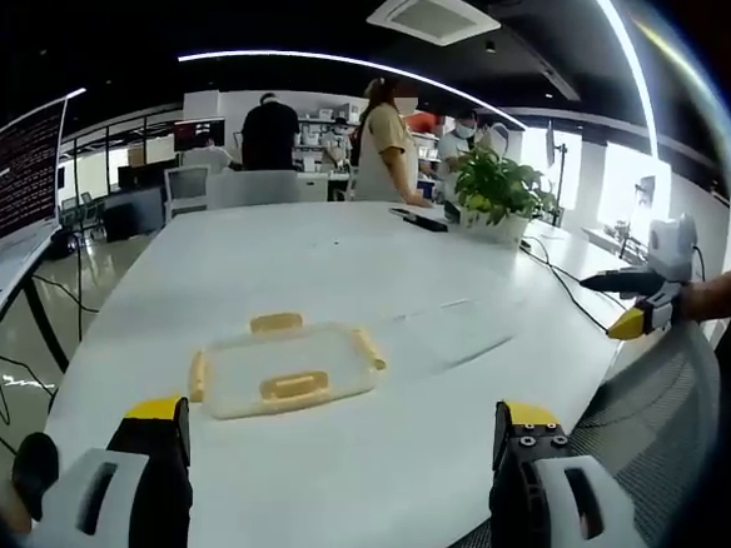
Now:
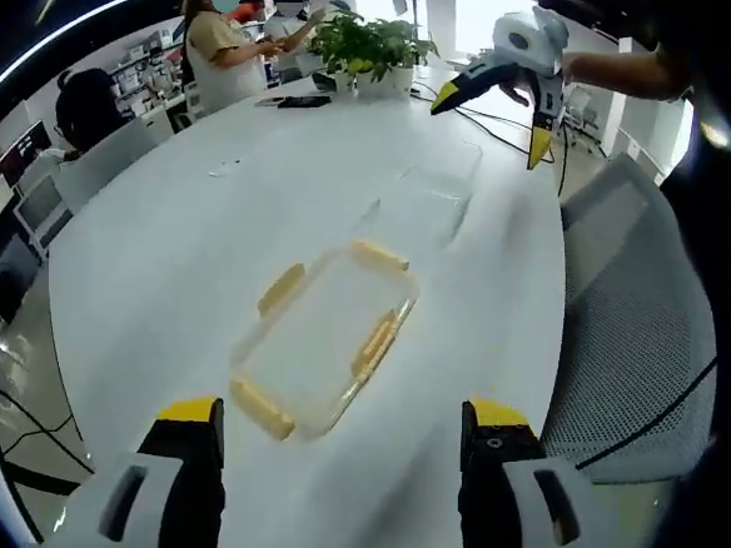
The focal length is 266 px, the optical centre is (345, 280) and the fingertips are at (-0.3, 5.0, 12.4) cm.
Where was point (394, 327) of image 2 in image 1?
[325, 393]
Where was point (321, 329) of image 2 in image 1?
[278, 364]
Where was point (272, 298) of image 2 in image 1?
[264, 324]
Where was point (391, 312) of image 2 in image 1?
[321, 373]
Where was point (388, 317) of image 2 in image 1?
[315, 375]
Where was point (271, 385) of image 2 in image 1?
[217, 370]
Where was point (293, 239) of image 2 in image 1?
[323, 306]
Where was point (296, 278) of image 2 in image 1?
[290, 323]
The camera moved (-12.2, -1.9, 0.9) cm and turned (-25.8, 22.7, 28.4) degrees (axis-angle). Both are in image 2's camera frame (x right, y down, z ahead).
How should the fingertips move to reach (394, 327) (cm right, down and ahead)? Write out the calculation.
In image 1: (325, 393)
Lens distortion: small
Without the rotation = (325, 393) rotated by (25.8, -22.7, -28.4) degrees = (249, 296)
Shift in x = 249 - 394 = -145 px
Pixels from centre = 249 - 345 = -96 px
Depth = (focal length * move right - pixels from centre * move ahead) / shift = (266 * (-12.2) - (-96) * 0.9) / (-145) = (-3245.2 - (-86.4)) / (-145) = -3158.8 / (-145) = 21.8 cm
Right of the camera = (x - centre x) * depth / focal length = (394 - 345) * 21.8 / 266 = 4.0 cm
Down from the camera = (y - centre y) * depth / focal length = (327 - 280) * 21.8 / 266 = 3.9 cm
From the fingertips = (right, down, depth) - fingertips = (4.0, 3.9, 21.8) - (-0.3, 5.0, 12.4) = (4.3, -1.1, 9.4) cm
Is that point where the fingertips would close? no
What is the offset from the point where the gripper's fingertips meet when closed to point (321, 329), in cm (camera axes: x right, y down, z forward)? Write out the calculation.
In image 1: (278, 364)
Lens distortion: small
Without the rotation = (278, 364) rotated by (25.8, -22.7, -28.4) degrees = (186, 300)
Shift in x = 186 - 321 = -135 px
Pixels from centre = 186 - 345 = -159 px
Depth = (focal length * move right - pixels from centre * move ahead) / shift = (266 * (-12.2) - (-159) * 0.9) / (-135) = (-3245.2 - (-143.1)) / (-135) = -3102.1 / (-135) = 23.0 cm
Right of the camera = (x - centre x) * depth / focal length = (321 - 345) * 23.0 / 266 = -2.1 cm
Down from the camera = (y - centre y) * depth / focal length = (329 - 280) * 23.0 / 266 = 4.2 cm
From the fingertips = (right, down, depth) - fingertips = (-2.1, 4.2, 23.0) - (-0.3, 5.0, 12.4) = (-1.8, -0.8, 10.6) cm
Is that point where the fingertips would close? no
